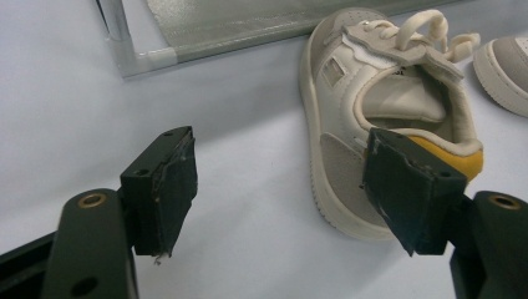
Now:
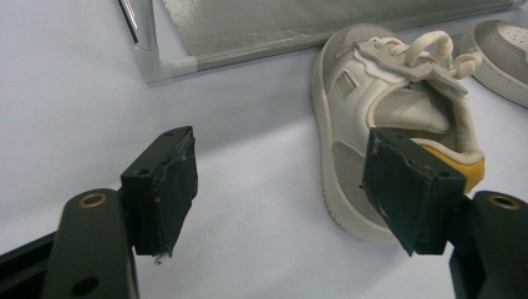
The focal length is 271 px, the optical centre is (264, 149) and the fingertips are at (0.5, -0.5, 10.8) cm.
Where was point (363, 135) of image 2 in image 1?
[351, 126]
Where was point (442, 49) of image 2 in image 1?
[436, 30]
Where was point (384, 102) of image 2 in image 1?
[373, 90]
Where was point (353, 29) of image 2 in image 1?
[342, 13]
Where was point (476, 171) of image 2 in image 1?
[474, 163]
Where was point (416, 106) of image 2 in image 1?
[409, 93]
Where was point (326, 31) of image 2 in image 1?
[316, 17]
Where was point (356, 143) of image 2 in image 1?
[344, 135]
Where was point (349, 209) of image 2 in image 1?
[338, 206]
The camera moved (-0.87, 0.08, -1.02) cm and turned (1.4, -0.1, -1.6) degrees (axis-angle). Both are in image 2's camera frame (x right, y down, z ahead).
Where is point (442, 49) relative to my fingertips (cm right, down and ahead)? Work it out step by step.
In image 1: (436, 30)
Lens distortion: small
Without the rotation = (436, 30) rotated by (-1.4, 0.1, 1.6) degrees = (438, 42)
Shift in y = 42 - 49 = -7 px, too small to triangulate
Depth by eye: about 14.2 cm
Right of the camera: about 9.5 cm
Down from the camera: about -5.3 cm
From the fingertips = (right, down, depth) - fingertips = (9.5, -5.3, 14.2) - (0.5, -0.5, 10.8) = (9.0, -4.8, 3.4) cm
Between the fingers? no
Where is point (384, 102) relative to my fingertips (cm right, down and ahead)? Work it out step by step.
In image 1: (373, 90)
Lens distortion: small
Without the rotation = (373, 90) rotated by (-1.4, 0.1, 1.6) degrees = (375, 100)
Shift in x = 375 - 384 = -9 px, too small to triangulate
Depth by eye: about 14.3 cm
Right of the camera = (x - centre x) * depth / focal length = (384 - 264) * 14.3 / 271 = 6.3 cm
Down from the camera = (y - centre y) * depth / focal length = (102 - 149) * 14.3 / 271 = -2.5 cm
From the fingertips = (right, down, depth) - fingertips = (6.3, -2.5, 14.3) - (0.5, -0.5, 10.8) = (5.8, -2.0, 3.5) cm
Between the fingers? no
